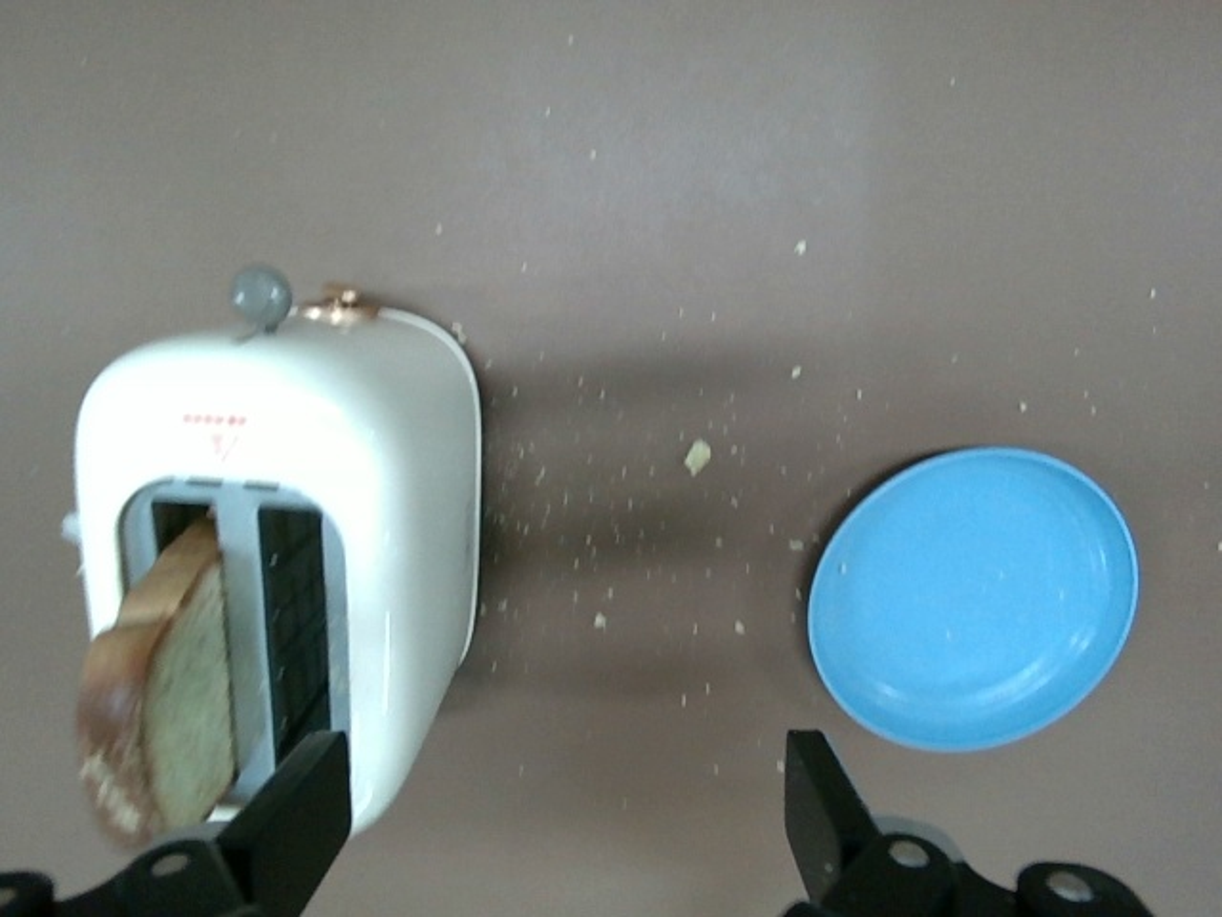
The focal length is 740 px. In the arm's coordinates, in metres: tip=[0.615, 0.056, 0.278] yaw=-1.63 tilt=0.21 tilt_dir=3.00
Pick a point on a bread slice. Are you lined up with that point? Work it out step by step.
Bread slice: pixel (155, 717)
Going straight down, the gripper lands at: (607, 432)
Offset right in the image ~ -0.150 m
Offset up in the image ~ -0.045 m
Image right, in the arm's axes = (cos(yaw), sin(yaw)) = (cos(-1.63), sin(-1.63)) = (-0.059, -0.998)
Image up, in the arm's axes = (-sin(yaw), cos(yaw)) = (0.998, -0.059)
Move = offset right * image right + offset up * image up = -0.150 * (-0.059, -0.998) + (-0.045) * (0.998, -0.059) = (-0.036, 0.152) m
New position = tip + move = (0.615, 0.056) + (-0.036, 0.152) = (0.579, 0.208) m
Length of the move = sqrt((-0.036)**2 + 0.152**2) = 0.156 m
Lined up (within 0.02 m)? 0.156 >= 0.02, so no
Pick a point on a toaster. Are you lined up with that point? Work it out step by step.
Toaster: pixel (316, 428)
Going straight down, the gripper lands at: (607, 432)
Offset right in the image ~ -0.102 m
Offset up in the image ~ 0.043 m
Image right, in the arm's axes = (cos(yaw), sin(yaw)) = (cos(-1.63), sin(-1.63)) = (-0.059, -0.998)
Image up, in the arm's axes = (-sin(yaw), cos(yaw)) = (0.998, -0.059)
Move = offset right * image right + offset up * image up = -0.102 * (-0.059, -0.998) + 0.043 * (0.998, -0.059) = (0.049, 0.099) m
New position = tip + move = (0.615, 0.056) + (0.049, 0.099) = (0.664, 0.155) m
Length of the move = sqrt(0.049**2 + 0.099**2) = 0.110 m
Lined up (within 0.02 m)? 0.110 >= 0.02, so no
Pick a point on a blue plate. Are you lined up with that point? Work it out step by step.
Blue plate: pixel (974, 593)
Going straight down, the gripper lands at: (607, 432)
Offset right in the image ~ 0.228 m
Offset up in the image ~ -0.107 m
Image right, in the arm's axes = (cos(yaw), sin(yaw)) = (cos(-1.63), sin(-1.63)) = (-0.059, -0.998)
Image up, in the arm's axes = (-sin(yaw), cos(yaw)) = (0.998, -0.059)
Move = offset right * image right + offset up * image up = 0.228 * (-0.059, -0.998) + (-0.107) * (0.998, -0.059) = (-0.120, -0.221) m
New position = tip + move = (0.615, 0.056) + (-0.120, -0.221) = (0.495, -0.165) m
Length of the move = sqrt((-0.120)**2 + (-0.221)**2) = 0.251 m
Lined up (within 0.02 m)? 0.251 >= 0.02, so no
